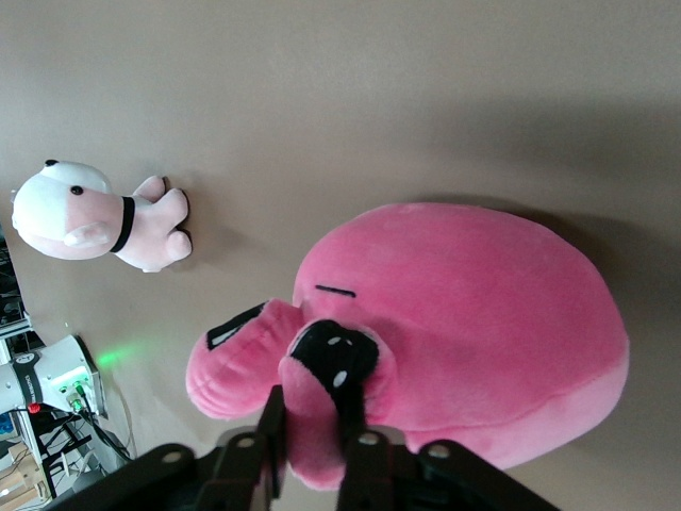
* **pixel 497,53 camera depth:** 9.7 in
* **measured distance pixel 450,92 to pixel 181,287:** 19.2 in
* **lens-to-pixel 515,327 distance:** 7.4 in
